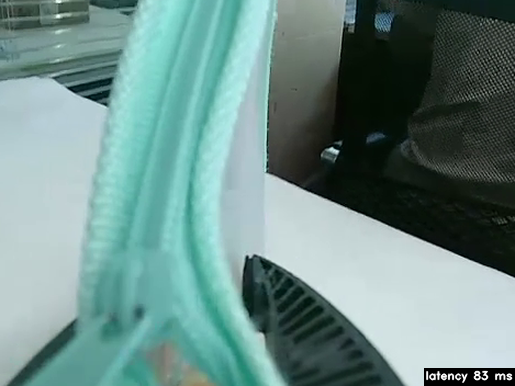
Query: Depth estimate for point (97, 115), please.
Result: 52.6 cm.
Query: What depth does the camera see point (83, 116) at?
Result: 52.1 cm.
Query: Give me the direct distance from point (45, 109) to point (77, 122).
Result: 4.6 cm.
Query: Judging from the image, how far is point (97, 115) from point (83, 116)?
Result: 1.4 cm.
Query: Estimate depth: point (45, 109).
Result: 52.6 cm.
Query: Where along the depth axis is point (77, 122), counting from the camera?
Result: 51.1 cm.
